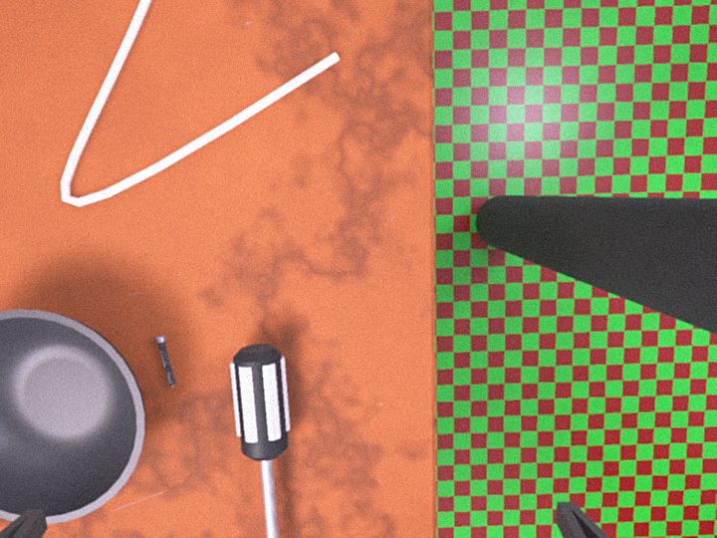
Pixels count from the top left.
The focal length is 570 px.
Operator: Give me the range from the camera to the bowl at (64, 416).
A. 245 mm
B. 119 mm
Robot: A
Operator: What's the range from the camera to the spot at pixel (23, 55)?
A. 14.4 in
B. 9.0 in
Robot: B
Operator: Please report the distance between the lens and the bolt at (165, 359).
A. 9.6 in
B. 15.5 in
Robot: A
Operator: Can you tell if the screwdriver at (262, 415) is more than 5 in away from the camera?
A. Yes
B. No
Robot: A
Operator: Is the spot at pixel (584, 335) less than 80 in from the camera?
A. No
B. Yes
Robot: B
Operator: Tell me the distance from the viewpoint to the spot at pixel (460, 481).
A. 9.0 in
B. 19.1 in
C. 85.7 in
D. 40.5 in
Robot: D
